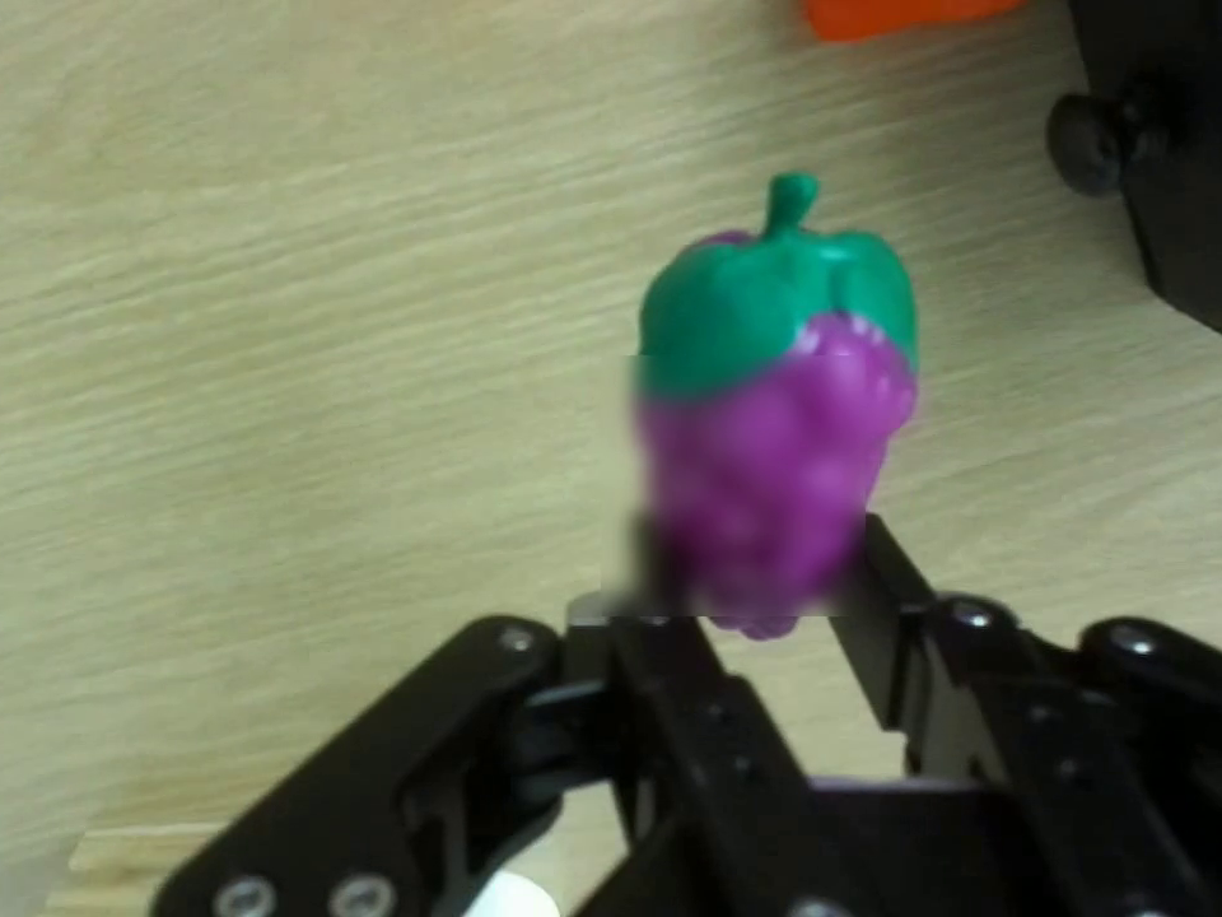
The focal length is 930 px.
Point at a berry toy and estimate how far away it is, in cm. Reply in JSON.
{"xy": [779, 415], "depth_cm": 13.1}
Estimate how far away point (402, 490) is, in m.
0.29
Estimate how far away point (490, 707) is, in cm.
10.6
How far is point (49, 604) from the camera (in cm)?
31.2
